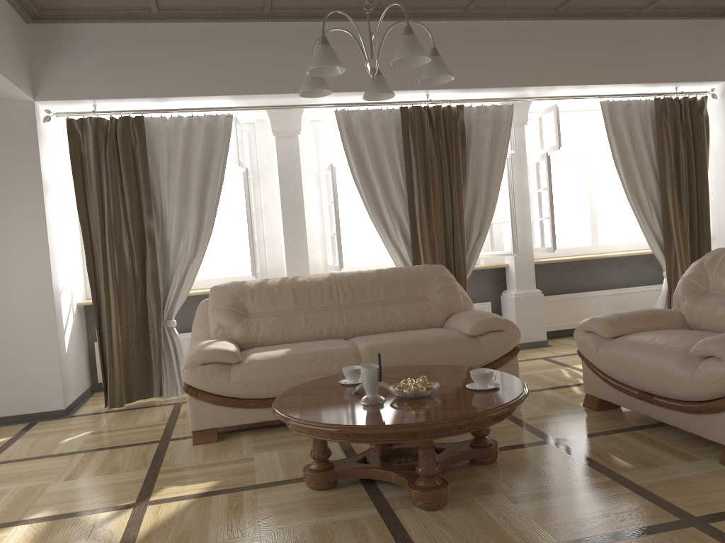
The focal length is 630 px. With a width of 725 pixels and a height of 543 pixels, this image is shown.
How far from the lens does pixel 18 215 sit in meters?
4.50

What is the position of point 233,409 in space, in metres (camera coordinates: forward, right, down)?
(3.68, -0.75, 0.81)

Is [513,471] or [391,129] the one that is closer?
[513,471]

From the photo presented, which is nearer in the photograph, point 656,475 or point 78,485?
point 656,475

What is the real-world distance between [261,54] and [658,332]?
3.42 m

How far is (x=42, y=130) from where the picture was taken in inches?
183

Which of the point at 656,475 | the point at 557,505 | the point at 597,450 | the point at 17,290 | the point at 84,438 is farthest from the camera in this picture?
the point at 17,290

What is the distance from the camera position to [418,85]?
5086 millimetres

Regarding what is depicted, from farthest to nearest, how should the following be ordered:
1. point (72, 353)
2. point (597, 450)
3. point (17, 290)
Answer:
1. point (72, 353)
2. point (17, 290)
3. point (597, 450)

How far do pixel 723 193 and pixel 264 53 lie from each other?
4.34 meters

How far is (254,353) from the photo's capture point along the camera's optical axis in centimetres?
381

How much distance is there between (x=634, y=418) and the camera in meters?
3.47

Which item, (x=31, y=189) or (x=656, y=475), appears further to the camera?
(x=31, y=189)

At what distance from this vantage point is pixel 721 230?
5.90 metres

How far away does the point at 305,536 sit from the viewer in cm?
235

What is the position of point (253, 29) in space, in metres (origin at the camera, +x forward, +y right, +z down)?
(4.81, -0.84, -1.86)

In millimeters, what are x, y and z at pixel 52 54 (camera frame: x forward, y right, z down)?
(4526, -2233, -1569)

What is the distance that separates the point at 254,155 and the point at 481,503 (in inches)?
163

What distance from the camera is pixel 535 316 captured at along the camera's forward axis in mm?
5861

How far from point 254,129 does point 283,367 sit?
290cm

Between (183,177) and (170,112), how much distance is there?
0.50m

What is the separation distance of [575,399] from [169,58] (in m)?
3.75

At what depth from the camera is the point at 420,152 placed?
5209 mm
